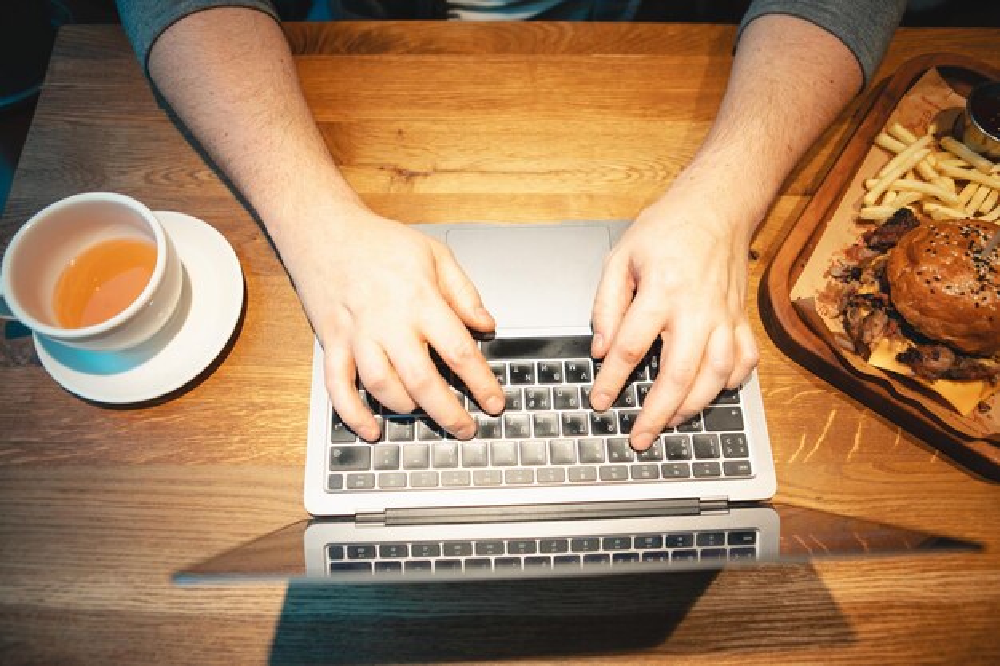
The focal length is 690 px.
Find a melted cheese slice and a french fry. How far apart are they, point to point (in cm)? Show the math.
Melted cheese slice: at (938, 385), depth: about 47.9 cm
French fry: at (895, 176), depth: about 53.1 cm
Offset in the image plane: about 15.7 cm
Depth offset = 53.1 - 47.9 = 5.2 cm
Total distance = sqrt(offset in the image plane^2 + depth offset^2) = sqrt(15.7^2 + 5.2^2) = 16.5 cm
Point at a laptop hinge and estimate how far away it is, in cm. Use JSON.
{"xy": [534, 511], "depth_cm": 44.3}
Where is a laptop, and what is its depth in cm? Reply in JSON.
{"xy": [537, 411], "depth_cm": 46.1}
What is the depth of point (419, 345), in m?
0.449
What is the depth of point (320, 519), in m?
0.448
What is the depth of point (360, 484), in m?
0.443
